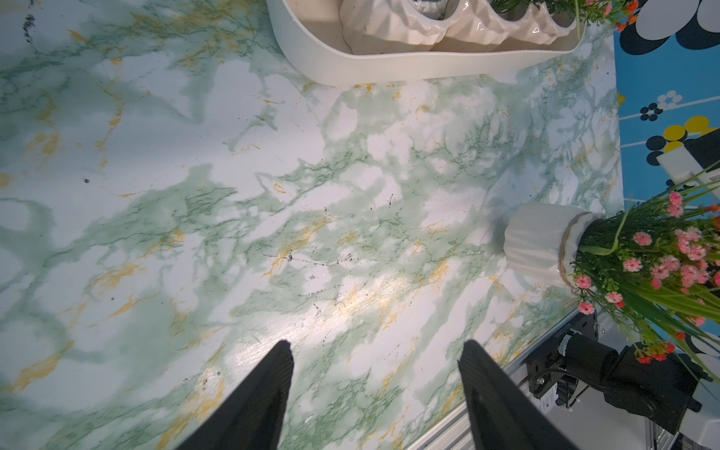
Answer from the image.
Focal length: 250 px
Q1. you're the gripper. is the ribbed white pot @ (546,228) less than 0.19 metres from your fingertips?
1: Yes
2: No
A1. 2

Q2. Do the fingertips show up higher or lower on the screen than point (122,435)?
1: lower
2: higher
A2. 2

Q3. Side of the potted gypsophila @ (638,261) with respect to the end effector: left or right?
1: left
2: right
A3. 2

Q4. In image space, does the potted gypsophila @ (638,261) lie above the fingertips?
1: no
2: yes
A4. 2

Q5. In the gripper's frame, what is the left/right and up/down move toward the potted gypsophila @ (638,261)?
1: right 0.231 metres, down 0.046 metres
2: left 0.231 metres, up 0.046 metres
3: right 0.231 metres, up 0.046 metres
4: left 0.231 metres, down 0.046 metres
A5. 1

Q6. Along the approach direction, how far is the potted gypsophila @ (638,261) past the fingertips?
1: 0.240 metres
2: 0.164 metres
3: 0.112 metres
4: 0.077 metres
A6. 3

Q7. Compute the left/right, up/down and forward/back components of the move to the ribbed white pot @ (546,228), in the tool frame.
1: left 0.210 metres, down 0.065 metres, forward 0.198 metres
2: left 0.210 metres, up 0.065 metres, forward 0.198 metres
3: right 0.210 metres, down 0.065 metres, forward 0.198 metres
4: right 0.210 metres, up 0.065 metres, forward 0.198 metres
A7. 3

